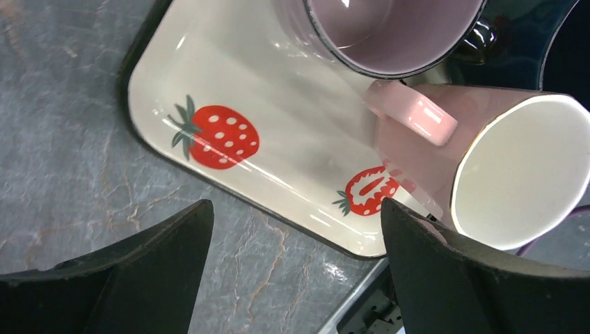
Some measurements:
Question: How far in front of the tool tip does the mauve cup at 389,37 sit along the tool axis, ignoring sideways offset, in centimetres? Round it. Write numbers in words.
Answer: Ten centimetres

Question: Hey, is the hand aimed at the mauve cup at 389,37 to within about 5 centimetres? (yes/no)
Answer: No

